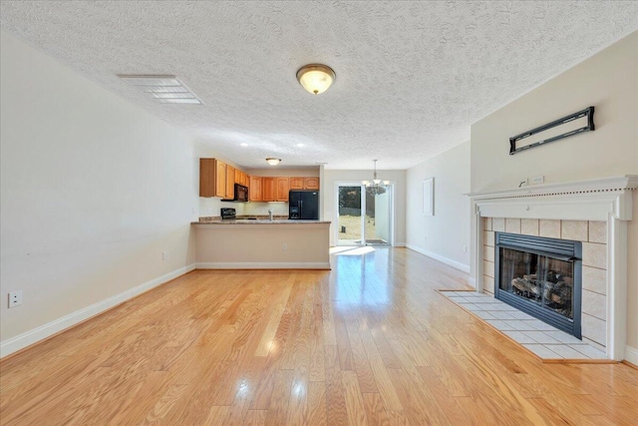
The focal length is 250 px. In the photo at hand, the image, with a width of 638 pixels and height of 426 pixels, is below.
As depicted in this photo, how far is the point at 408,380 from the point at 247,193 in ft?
20.4

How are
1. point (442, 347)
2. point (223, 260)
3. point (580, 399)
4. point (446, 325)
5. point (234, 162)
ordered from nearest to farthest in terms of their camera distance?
point (580, 399) < point (442, 347) < point (446, 325) < point (223, 260) < point (234, 162)

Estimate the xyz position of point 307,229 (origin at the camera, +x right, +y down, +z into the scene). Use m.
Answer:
(-0.22, 0.33, 4.93)

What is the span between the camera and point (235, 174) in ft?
20.1

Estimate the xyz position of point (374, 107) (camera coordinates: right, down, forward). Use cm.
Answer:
(69, -132, 318)

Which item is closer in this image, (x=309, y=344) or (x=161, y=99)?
(x=309, y=344)

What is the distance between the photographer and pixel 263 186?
7578 mm

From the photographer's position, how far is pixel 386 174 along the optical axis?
26.1 ft

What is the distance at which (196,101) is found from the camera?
3.02 m

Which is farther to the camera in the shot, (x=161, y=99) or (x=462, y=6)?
(x=161, y=99)

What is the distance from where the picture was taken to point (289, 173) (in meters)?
7.69

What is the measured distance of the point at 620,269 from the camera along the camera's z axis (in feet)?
6.13

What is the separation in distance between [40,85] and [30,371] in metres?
2.21

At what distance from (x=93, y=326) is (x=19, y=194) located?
1310 mm

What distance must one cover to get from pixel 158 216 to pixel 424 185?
5.84m

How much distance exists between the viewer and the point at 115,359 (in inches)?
73.6

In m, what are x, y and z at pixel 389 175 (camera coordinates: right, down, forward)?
(2.20, -1.19, 7.96)

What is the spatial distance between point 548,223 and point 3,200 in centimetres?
467

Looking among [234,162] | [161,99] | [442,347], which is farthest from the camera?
[234,162]

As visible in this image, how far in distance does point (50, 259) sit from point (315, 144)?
3.91 m

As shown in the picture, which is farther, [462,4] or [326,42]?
[326,42]

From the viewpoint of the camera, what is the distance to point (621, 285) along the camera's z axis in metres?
1.86

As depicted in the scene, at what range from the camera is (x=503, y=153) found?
124 inches
